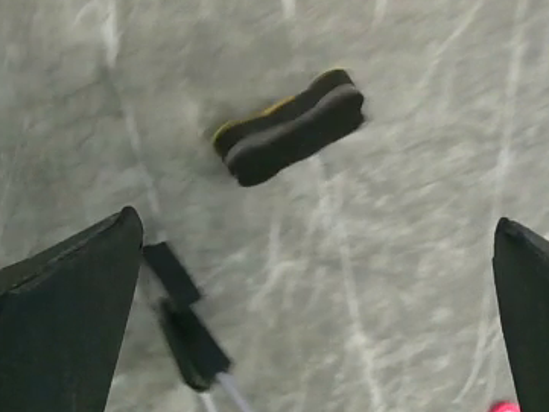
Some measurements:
Q: Is the spot at <154, 361> more in the foreground than the spot at <461, 61>?
A: Yep
Q: Of the spot at <488, 146> and the spot at <22, 248>, which has the smaller depth?
A: The spot at <22, 248>
Q: Which one is closer up, the spot at <268, 231> or the spot at <511, 111>?
A: The spot at <268, 231>
Q: Tell me how far it is between the spot at <488, 146> and the spot at <22, 248>. Give it in cm.
A: 31.6 cm
